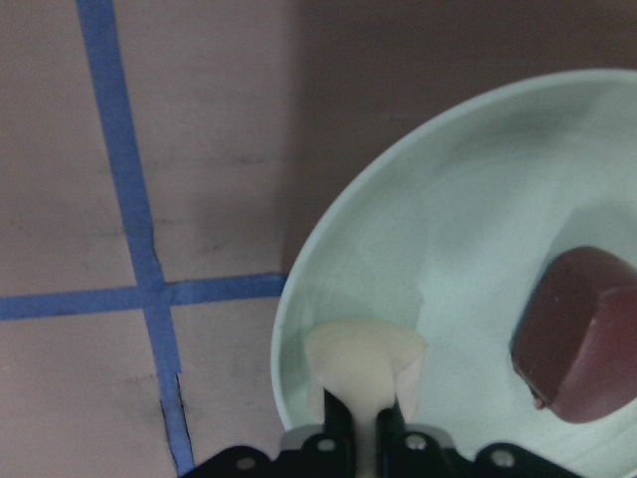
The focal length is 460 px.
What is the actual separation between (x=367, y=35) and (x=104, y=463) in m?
0.211

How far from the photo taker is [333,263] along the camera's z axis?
16.8 cm

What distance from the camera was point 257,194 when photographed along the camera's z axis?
0.533 feet

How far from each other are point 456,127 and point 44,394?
7.50 inches

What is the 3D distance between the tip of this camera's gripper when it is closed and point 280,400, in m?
0.029

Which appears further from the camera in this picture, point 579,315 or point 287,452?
point 579,315

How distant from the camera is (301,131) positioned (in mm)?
155

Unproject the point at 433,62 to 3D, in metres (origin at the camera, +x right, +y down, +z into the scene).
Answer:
(0.036, -0.057, 0.150)

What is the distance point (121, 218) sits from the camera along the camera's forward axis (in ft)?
0.531

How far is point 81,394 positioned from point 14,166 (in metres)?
0.097

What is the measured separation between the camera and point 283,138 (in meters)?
0.155

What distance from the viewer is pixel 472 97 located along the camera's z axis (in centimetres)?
15.6

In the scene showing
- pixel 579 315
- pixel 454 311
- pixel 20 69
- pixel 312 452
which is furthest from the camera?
pixel 454 311

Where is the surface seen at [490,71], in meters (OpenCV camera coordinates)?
(0.056, -0.056, 0.153)

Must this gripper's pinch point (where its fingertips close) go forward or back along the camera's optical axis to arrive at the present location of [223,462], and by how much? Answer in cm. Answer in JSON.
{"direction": "back", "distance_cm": 5.6}

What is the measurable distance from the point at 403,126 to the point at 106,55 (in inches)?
3.82

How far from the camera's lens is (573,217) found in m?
0.177

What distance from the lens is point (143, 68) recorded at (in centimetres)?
14.2

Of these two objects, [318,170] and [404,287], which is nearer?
[318,170]

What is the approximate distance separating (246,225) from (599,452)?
0.649ft

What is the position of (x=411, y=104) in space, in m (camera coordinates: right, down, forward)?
(0.030, -0.045, 0.155)

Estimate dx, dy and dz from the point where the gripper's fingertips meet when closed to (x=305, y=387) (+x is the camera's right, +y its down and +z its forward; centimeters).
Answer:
(-1.9, 0.1, 2.2)

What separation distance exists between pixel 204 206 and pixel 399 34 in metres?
0.087

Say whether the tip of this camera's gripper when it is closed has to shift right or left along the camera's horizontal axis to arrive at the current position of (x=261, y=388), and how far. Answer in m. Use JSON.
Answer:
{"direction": "left", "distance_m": 0.038}

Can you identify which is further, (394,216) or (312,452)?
(394,216)

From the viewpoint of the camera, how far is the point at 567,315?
0.542 feet

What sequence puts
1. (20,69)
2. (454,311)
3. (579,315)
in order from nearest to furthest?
(20,69) < (579,315) < (454,311)
